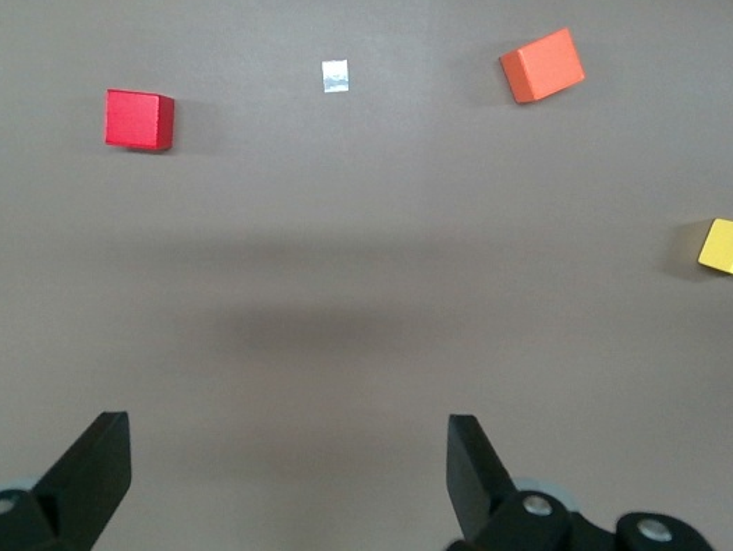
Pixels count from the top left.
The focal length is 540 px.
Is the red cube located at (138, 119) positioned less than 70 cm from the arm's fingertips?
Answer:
Yes
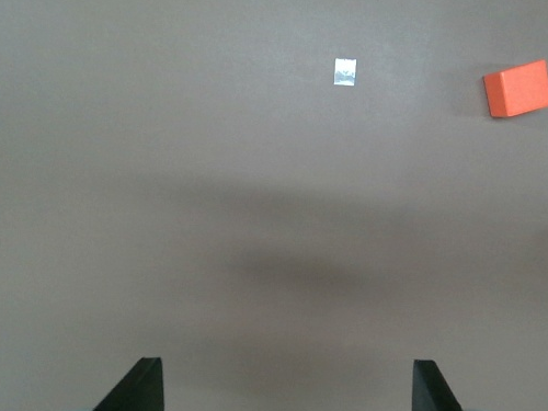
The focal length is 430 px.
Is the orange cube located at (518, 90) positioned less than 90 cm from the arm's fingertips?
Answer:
Yes
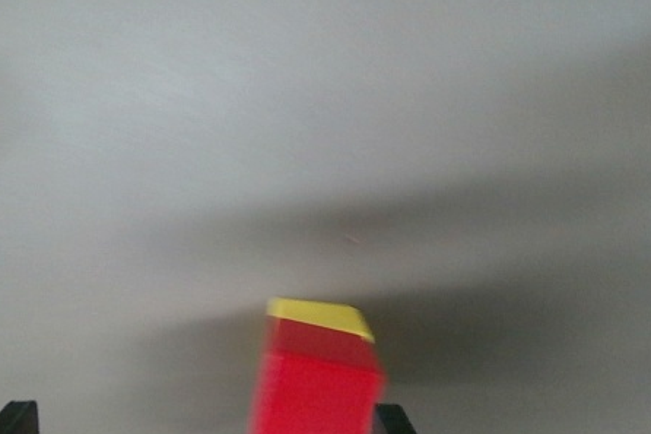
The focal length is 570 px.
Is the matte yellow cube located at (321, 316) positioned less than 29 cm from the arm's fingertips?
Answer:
Yes
